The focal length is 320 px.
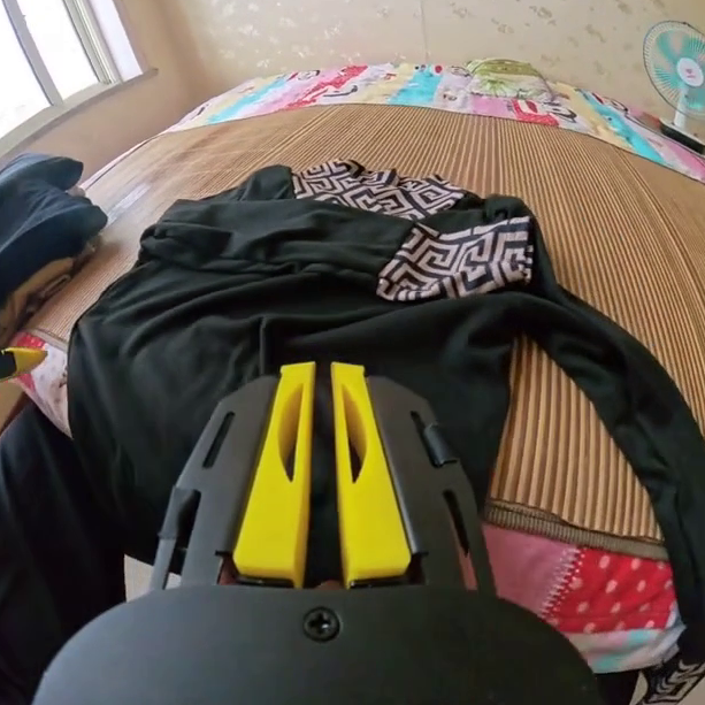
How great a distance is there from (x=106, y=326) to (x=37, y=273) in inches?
11.12

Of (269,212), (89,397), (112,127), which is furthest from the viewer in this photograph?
(112,127)

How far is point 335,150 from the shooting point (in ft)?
1.978

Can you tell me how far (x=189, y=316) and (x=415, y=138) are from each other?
0.613 meters

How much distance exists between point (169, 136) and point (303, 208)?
3.756ft

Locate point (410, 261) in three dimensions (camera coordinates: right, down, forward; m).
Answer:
(0.060, -0.094, 0.327)

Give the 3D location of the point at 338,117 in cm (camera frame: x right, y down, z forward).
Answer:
(-2.3, -64.2, 75.8)

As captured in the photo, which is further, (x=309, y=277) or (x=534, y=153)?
(x=534, y=153)

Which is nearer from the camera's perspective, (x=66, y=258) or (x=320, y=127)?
(x=66, y=258)

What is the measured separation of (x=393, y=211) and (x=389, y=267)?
14.5 cm

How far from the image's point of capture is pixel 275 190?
44.5 cm

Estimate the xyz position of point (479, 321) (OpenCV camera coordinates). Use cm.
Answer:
(10.5, -2.6, 25.7)

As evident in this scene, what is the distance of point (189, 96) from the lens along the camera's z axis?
1.548 meters

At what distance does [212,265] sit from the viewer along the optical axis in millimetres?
365

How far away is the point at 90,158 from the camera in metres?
1.211

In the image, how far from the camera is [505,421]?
231 mm

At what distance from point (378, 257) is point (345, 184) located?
192 millimetres

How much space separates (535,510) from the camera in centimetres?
19.2

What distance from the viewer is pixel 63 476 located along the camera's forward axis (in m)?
0.331

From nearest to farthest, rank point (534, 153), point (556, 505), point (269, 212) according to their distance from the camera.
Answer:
1. point (556, 505)
2. point (269, 212)
3. point (534, 153)

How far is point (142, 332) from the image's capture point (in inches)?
12.53

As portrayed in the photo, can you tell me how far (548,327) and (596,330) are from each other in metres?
0.044
